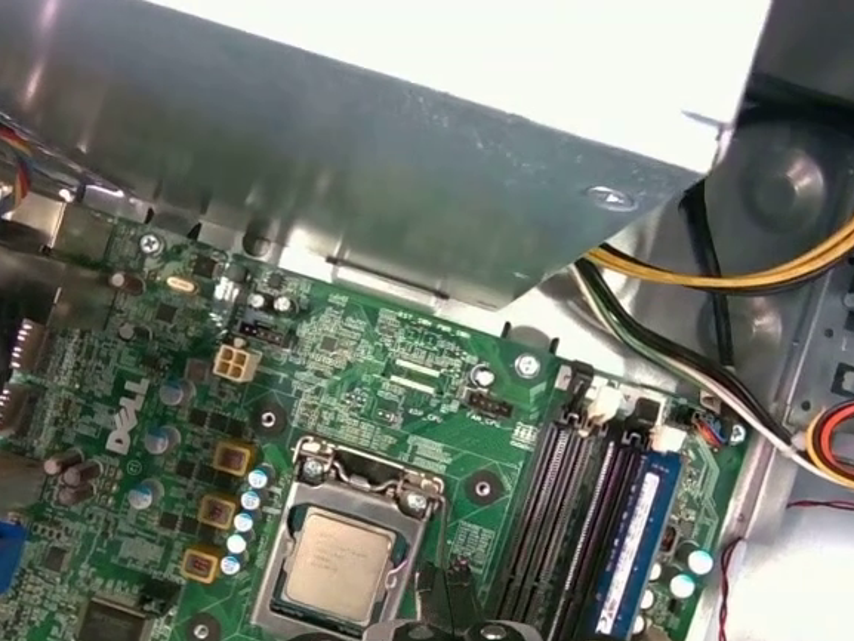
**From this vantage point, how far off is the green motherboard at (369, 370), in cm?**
19.8 centimetres

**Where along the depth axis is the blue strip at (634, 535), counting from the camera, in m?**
0.176 metres

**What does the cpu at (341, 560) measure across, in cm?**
3.2 centimetres

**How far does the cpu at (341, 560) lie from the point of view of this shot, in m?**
0.192 metres

